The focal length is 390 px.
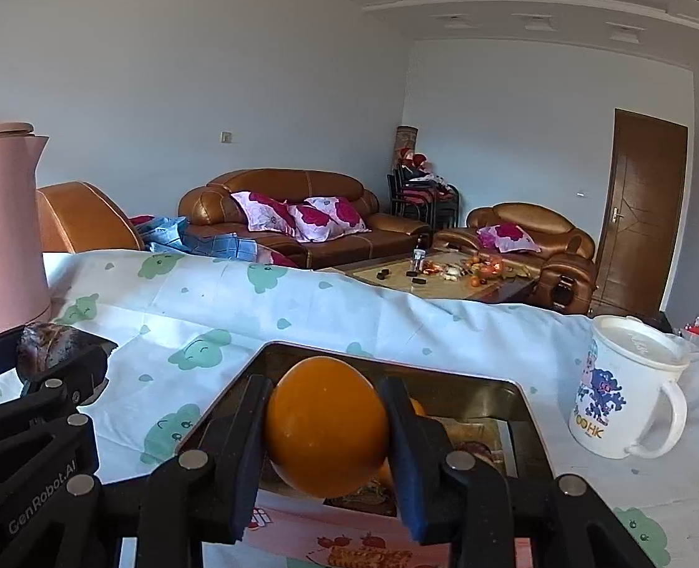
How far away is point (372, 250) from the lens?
2928mm

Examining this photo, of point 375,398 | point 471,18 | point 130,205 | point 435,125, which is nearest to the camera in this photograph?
point 375,398

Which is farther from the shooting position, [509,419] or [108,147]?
[108,147]

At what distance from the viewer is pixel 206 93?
2.537m

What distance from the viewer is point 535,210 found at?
3.570 m

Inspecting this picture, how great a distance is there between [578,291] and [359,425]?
130.38 inches

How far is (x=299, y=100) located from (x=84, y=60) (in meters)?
1.987

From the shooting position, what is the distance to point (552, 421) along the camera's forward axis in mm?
299

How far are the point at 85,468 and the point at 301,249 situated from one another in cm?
232.7

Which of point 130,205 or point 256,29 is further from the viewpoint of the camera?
point 256,29

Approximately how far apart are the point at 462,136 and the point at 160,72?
11.037 ft

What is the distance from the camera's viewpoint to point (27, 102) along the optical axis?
151.7cm

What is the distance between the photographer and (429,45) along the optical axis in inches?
164.84

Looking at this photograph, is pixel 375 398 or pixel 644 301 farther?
pixel 644 301

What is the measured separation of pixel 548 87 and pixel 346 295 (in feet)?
14.601

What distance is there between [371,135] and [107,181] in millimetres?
2950

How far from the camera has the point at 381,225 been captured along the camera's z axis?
3546 mm

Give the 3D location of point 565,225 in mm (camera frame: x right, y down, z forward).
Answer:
(2178, -583, 3385)

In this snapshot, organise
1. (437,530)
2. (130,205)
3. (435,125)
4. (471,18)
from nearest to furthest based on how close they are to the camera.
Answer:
(437,530), (130,205), (471,18), (435,125)

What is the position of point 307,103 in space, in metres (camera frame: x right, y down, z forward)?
(-0.373, -1.719, 3.350)

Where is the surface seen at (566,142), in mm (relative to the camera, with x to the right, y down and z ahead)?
(2407, -1542, 3529)

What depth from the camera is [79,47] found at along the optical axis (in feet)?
5.440

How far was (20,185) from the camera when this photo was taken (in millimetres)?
282
